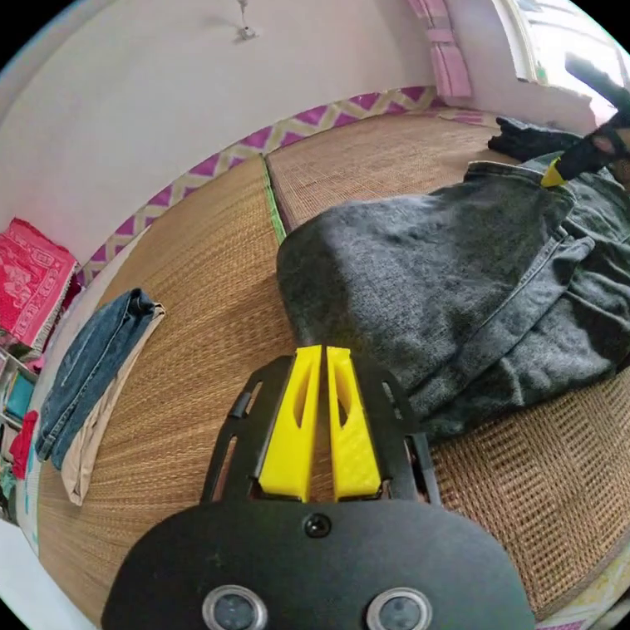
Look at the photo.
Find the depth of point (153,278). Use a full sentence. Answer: The estimated depth of point (153,278) from the camera is 801mm.
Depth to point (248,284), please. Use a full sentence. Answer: Along the camera's viewing axis, point (248,284) is 462mm out.
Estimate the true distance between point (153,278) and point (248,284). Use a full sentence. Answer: Taking depth into account, point (153,278) and point (248,284) are 615mm apart.
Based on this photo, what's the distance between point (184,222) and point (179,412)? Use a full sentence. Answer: Point (184,222) and point (179,412) sit about 1286mm from each other.
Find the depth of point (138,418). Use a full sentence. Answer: Point (138,418) has a depth from the camera of 341mm.
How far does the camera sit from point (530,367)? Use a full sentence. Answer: The z-distance from the camera to point (530,367) is 171mm.
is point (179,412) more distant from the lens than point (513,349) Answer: Yes.
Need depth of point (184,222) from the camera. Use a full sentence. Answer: Point (184,222) lies at roughly 1227mm from the camera.
